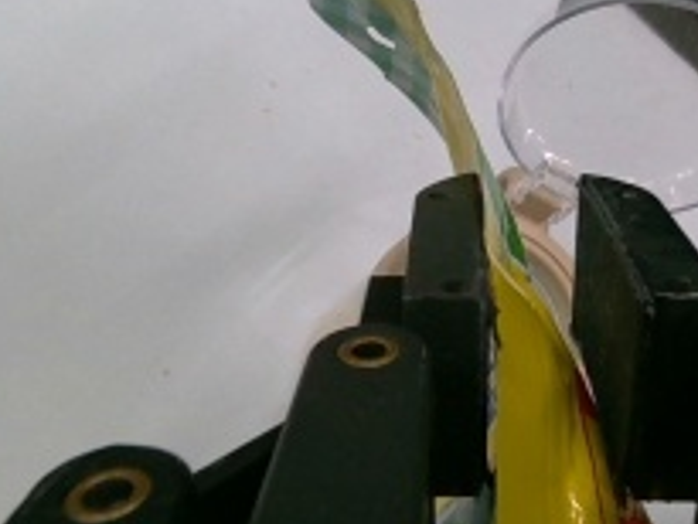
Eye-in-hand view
which one is more distant the spot at (93, 430) or the spot at (97, 467)
=> The spot at (93, 430) sits farther back.
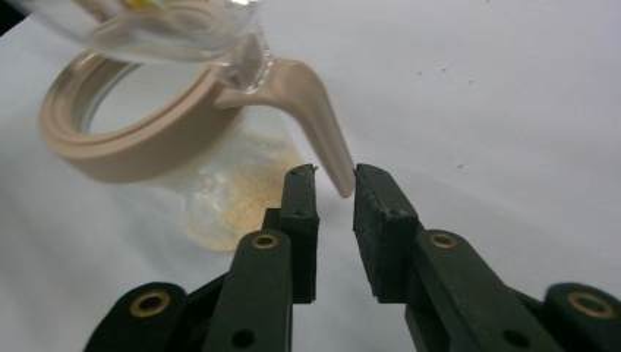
which one is more distant the spot at (365, 31) or the spot at (399, 148)
=> The spot at (365, 31) sits farther back.
